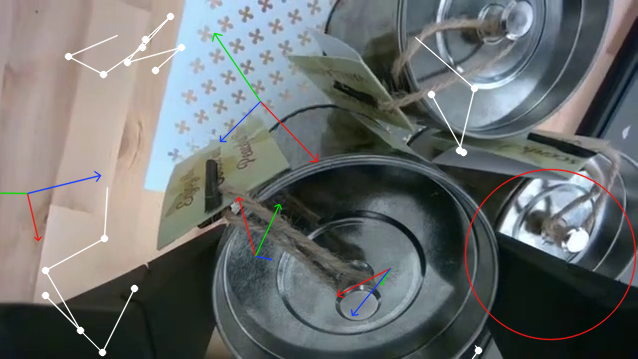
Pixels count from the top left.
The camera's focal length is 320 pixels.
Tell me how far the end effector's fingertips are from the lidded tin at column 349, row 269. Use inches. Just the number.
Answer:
1.0
